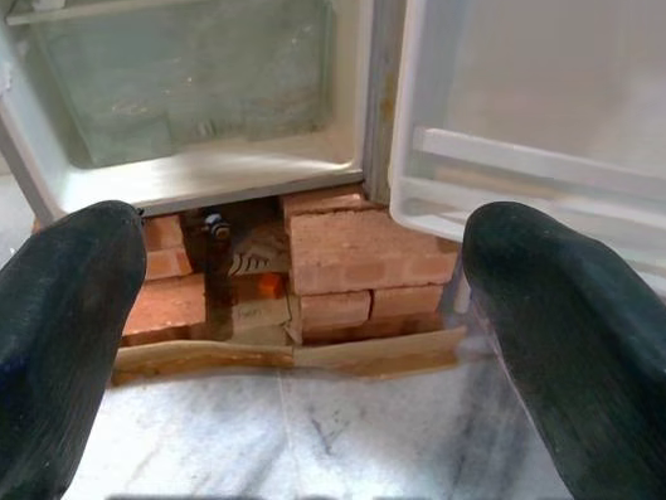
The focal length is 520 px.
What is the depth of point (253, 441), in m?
0.68
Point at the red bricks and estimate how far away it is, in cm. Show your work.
Pixel: (355, 255)
Edge pixels: (290, 256), (449, 242)
Size in pixels = √((449 − 290)² + (256 − 242)²) = 160 px
Physical size ≈ 20.3 cm
Distance = focal length × physical size / size in pixels = 520 × 20.3 / 160 = 66.0 cm
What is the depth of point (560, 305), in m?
0.07
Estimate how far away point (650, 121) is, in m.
0.45
